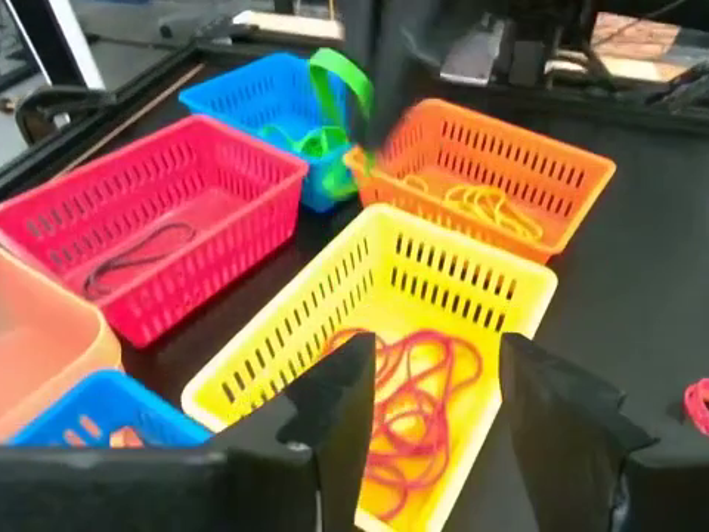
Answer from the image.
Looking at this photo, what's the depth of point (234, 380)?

217 mm

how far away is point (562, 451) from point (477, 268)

196 mm

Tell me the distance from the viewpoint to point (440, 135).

380 mm

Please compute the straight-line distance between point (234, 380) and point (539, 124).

381 mm

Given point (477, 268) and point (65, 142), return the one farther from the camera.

point (65, 142)

